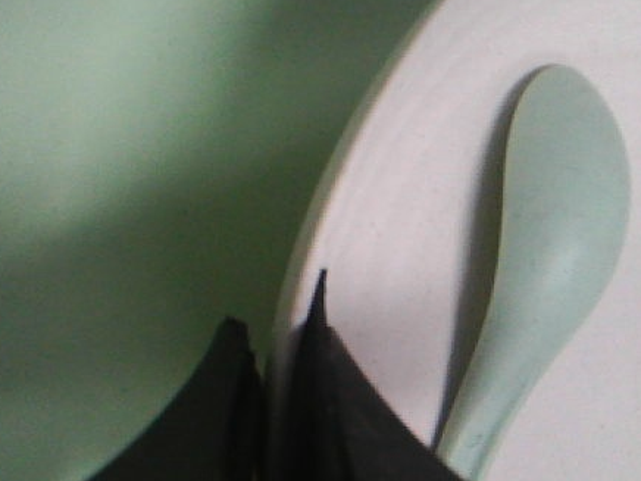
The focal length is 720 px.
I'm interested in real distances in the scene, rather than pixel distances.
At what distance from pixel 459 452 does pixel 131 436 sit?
0.250 feet

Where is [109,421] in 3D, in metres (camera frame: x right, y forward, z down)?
(-0.044, 0.149, 0.037)

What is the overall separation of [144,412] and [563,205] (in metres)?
0.106

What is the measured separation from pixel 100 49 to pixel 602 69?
11.9 centimetres

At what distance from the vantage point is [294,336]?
0.117m

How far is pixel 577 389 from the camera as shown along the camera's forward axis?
0.200m

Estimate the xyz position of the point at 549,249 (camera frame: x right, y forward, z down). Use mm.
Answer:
(54, 173, 2)

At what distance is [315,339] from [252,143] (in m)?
0.076

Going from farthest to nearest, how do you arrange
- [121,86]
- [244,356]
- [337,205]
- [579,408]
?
[579,408], [121,86], [337,205], [244,356]

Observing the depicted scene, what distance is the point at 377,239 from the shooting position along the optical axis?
15.0 centimetres

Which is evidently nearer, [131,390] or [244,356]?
[244,356]

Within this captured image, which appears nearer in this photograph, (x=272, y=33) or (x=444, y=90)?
(x=444, y=90)

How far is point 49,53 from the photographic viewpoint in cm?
14.1

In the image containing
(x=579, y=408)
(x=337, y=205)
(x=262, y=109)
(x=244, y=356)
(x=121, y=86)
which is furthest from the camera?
(x=579, y=408)

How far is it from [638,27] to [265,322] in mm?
116

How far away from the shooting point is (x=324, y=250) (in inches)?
4.86

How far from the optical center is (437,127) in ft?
0.503

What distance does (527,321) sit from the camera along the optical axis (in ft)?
0.575

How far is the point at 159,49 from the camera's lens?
15.7cm

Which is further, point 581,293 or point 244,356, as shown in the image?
point 581,293

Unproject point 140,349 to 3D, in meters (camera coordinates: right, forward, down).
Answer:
(-0.039, 0.154, 0.023)

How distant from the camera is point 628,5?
173 millimetres

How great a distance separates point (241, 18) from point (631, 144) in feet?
0.348
